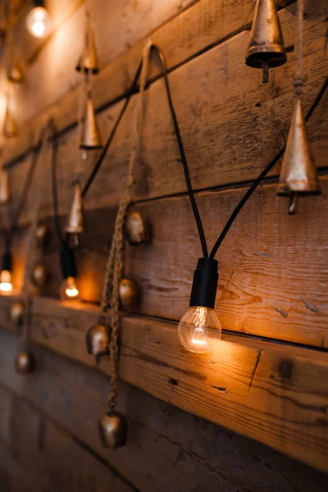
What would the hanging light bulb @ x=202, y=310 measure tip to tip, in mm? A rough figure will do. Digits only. 97
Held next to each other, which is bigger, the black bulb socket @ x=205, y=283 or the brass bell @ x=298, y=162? brass bell
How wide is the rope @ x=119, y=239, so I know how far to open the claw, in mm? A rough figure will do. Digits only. 14
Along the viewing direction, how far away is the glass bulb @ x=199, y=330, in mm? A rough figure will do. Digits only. 746
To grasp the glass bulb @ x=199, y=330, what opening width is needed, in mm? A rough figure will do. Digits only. 44
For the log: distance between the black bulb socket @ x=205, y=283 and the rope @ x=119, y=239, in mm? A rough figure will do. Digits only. 232
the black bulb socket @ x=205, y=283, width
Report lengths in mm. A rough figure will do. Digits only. 25
